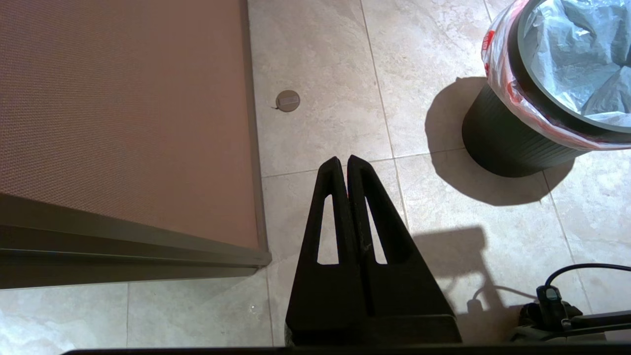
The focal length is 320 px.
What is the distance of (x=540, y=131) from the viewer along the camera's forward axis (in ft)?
1.450

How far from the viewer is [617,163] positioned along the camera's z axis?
2.194ft

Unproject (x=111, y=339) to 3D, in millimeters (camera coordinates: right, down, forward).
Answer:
(-405, 317, 643)

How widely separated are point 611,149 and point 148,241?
0.559 metres

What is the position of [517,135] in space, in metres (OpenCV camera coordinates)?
(0.339, -0.078, 0.526)

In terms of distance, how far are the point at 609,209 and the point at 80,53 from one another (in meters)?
0.886

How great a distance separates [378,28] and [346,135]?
319mm

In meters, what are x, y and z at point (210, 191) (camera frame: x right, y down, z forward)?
(-0.128, 0.011, 0.402)

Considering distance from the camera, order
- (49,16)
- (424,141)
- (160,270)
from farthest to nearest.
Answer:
(424,141) → (160,270) → (49,16)

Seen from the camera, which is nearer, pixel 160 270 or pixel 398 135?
pixel 160 270

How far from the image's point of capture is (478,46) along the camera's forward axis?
79.7 cm

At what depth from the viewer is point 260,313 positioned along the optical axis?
643 millimetres

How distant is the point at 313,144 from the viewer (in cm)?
74.5

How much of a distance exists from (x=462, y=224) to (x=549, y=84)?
298 millimetres

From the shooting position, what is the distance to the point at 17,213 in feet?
0.495

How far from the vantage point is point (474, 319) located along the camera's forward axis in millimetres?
615

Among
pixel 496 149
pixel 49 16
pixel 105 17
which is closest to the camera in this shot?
pixel 49 16

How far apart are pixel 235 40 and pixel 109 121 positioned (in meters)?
0.536

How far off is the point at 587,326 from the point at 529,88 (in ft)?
1.018

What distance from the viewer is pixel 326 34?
0.839 m

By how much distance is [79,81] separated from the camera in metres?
0.201

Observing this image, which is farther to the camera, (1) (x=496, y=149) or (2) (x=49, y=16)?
(1) (x=496, y=149)

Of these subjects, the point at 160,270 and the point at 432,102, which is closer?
the point at 160,270
